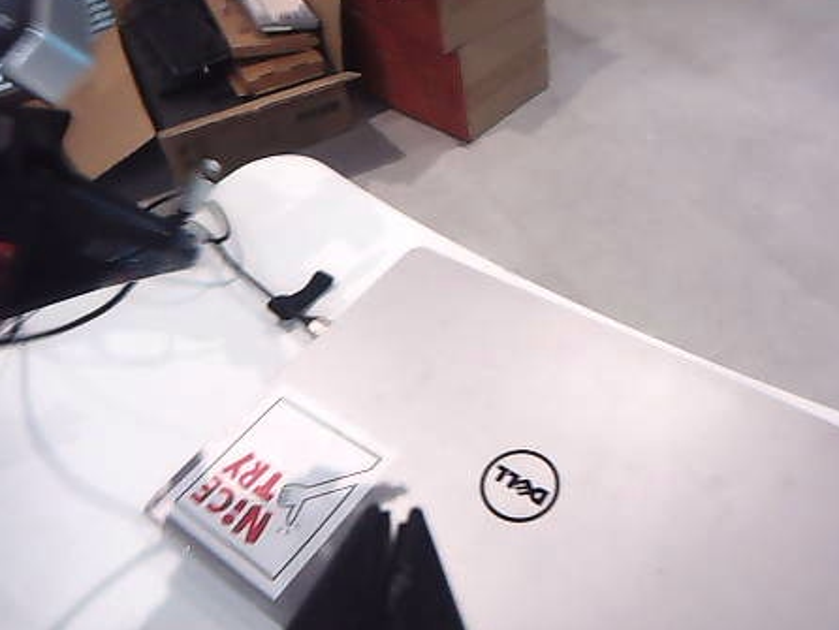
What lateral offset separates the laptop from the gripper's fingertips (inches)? 3.0 inches right
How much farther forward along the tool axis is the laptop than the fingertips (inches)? 8.6 inches
